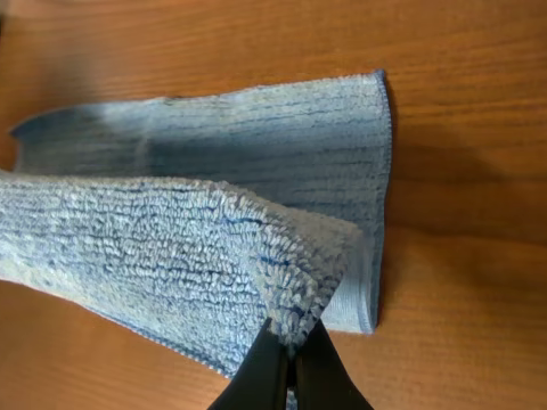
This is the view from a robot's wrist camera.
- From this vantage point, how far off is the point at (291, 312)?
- 7.9 centimetres
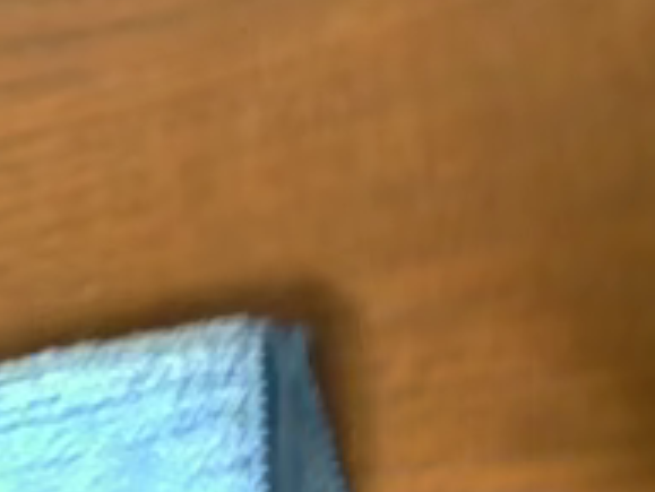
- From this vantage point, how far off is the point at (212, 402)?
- 18.3 centimetres
